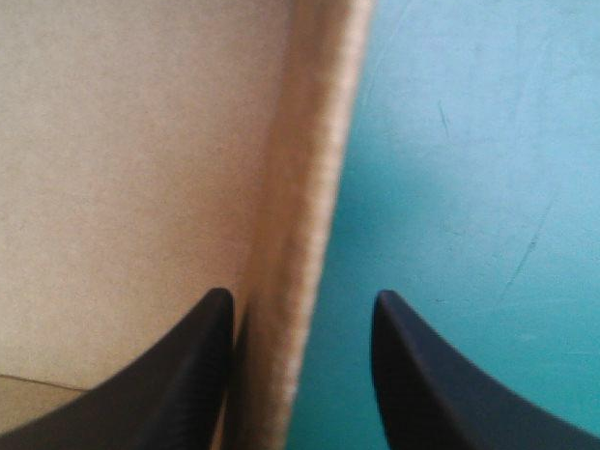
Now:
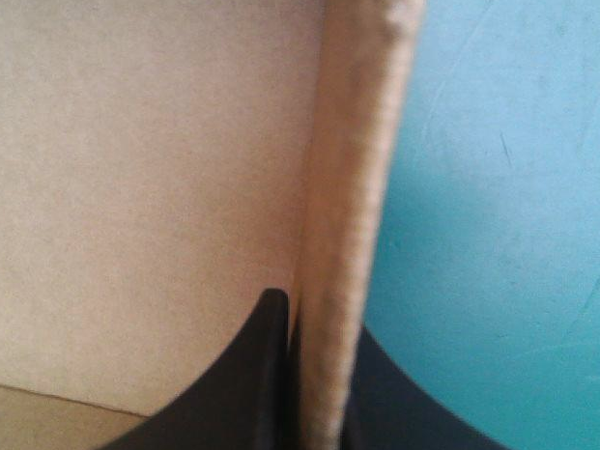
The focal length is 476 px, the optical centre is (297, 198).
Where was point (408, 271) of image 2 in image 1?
[351, 241]
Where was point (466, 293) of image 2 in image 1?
[407, 260]
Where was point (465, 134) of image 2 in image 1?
[404, 103]
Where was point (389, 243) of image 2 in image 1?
[333, 214]
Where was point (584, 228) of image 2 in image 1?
[517, 194]
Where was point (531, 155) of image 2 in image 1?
[468, 124]
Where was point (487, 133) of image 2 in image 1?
[425, 102]
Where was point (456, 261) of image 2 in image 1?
[398, 229]
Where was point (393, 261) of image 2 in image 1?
[337, 231]
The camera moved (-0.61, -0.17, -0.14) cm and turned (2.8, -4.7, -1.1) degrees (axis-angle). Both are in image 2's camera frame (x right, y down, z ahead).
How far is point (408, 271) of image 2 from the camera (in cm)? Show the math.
Match in image 1: (351, 241)
Lens distortion: small
With the camera's turn undone = (351, 241) rotated by (-2.8, 4.7, 1.1) degrees = (390, 267)
Disparity in x = 390 - 408 = -18 px
Pixels from centre = 390 - 297 = 93 px
Depth = (focal length × move right - pixels from centre × move ahead) / disparity = (476 × (-0.61) - 93 × (-0.14)) / (-18) = (-290.36 - (-13.02)) / (-18) = -277.34 / (-18) = 15.4 cm
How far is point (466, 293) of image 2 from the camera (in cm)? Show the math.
Match in image 1: (407, 260)
Lens distortion: small
With the camera's turn undone = (407, 260) rotated by (-2.8, 4.7, 1.1) degrees = (449, 288)
Disparity in x = 449 - 466 = -17 px
Pixels from centre = 449 - 297 = 152 px
Depth = (focal length × move right - pixels from centre × move ahead) / disparity = (476 × (-0.61) - 152 × (-0.14)) / (-17) = (-290.36 - (-21.28)) / (-17) = -269.08 / (-17) = 15.8 cm
